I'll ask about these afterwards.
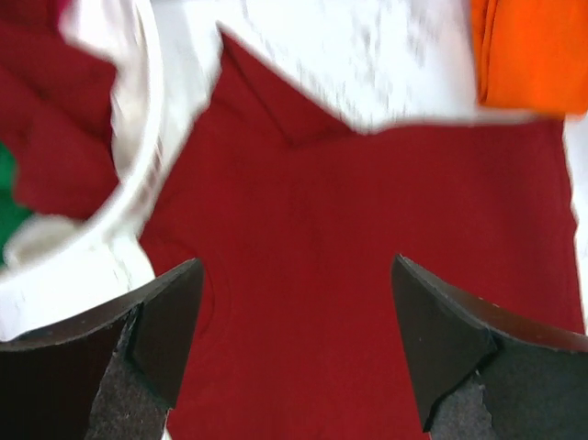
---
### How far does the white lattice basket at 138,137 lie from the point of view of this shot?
320 mm

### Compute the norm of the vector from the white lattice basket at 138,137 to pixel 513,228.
522 mm

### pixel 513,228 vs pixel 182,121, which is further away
pixel 513,228

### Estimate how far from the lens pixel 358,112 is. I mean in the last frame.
508 mm

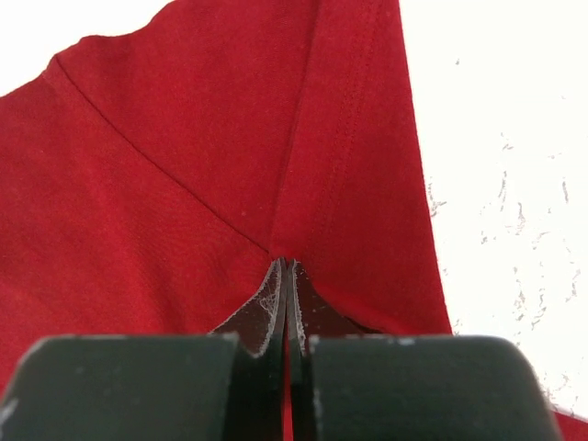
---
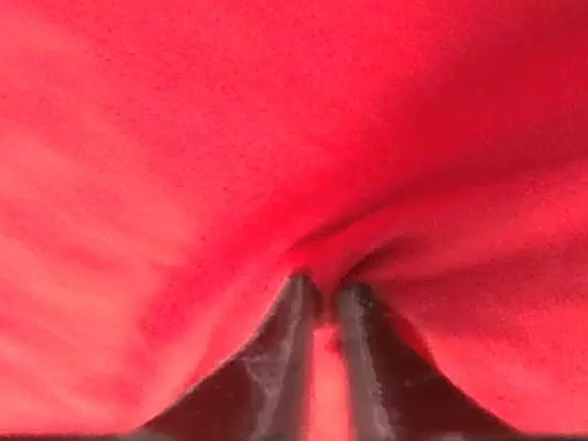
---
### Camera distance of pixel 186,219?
171 mm

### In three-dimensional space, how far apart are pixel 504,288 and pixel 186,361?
92 mm

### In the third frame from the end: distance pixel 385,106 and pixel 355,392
394 mm

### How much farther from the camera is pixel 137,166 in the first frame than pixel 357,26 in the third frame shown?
159 mm

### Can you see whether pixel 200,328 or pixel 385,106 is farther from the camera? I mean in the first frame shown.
pixel 385,106

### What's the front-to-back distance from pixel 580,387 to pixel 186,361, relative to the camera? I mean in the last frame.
41 mm

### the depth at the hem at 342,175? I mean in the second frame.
161 mm

